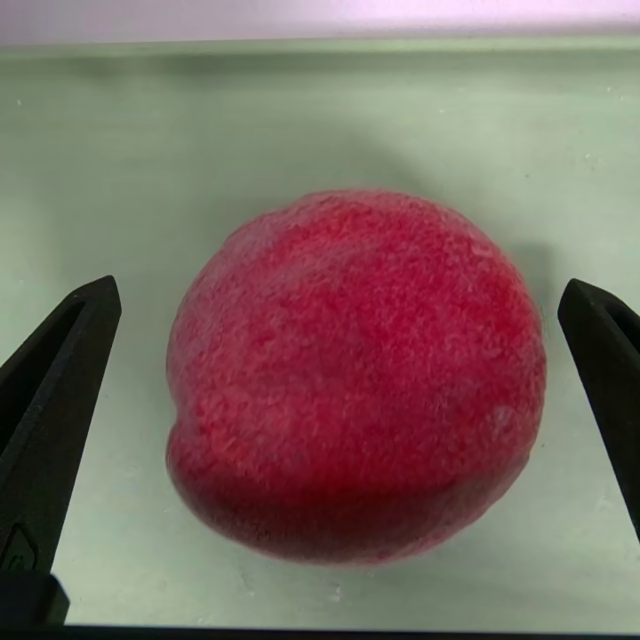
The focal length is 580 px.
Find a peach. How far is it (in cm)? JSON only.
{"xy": [356, 373], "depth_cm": 7.8}
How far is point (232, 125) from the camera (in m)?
0.144
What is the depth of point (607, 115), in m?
0.128
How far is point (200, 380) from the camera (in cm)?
8.3
